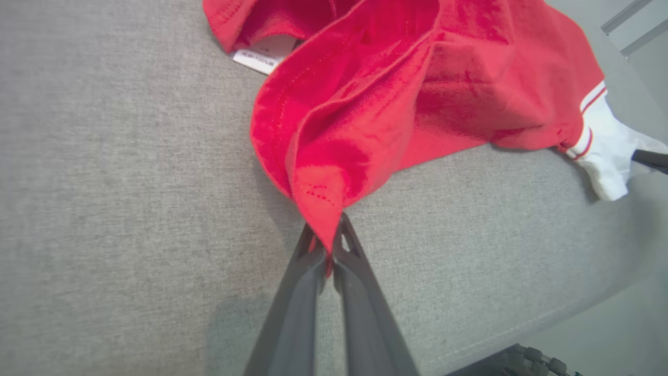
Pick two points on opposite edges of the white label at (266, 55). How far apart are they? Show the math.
Physical size ≈ 3.4 cm
Edge pixels: (245, 65), (296, 42)
Size in the image = √((296 - 245)² + (65 - 42)²) = 56 px
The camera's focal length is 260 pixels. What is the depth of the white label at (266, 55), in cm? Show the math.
Depth = focal length · physical size / size in the image = 260 · 3.4 / 56 = 15.8 cm
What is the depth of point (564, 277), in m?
0.185
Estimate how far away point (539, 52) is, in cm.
17.2
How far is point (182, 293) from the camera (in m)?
0.110
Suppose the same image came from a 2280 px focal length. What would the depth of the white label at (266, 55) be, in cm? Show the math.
Depth = focal length · physical size / size in the image = 2280 · 3.4 / 56 = 138.4 cm
